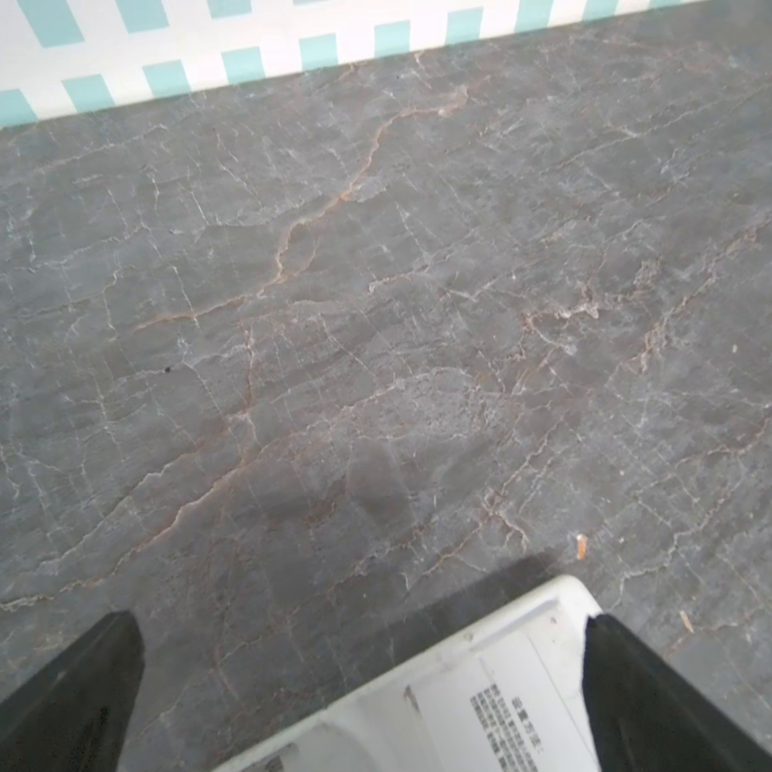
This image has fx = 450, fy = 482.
<question>What left-right and up-down translation of the end effector aligns it with the detached white battery cover at (469, 724), leaving depth alone in inches?</question>
<answer>That's 1.4 in to the right and 2.4 in down.</answer>
<question>How far past the fingertips, in the pointing direction, is the detached white battery cover at (469, 724) in inches?</question>
<answer>0.7 in more.</answer>
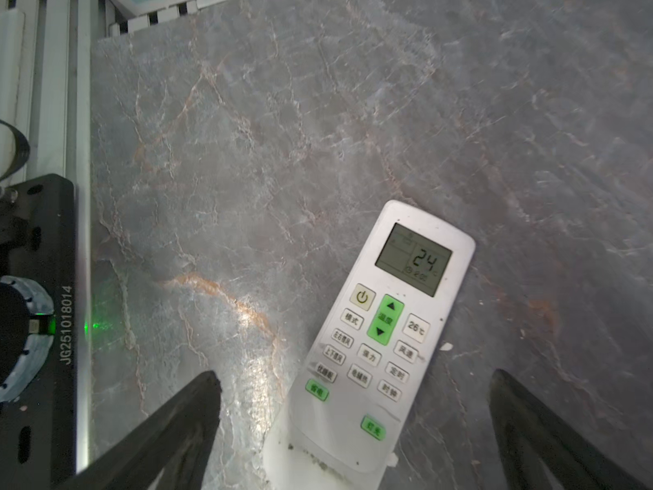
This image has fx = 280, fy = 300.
<question>How far past the fingertips, in the pointing direction, is the white rectangular plastic remote control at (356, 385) in inches?</question>
<answer>1.2 in more.</answer>
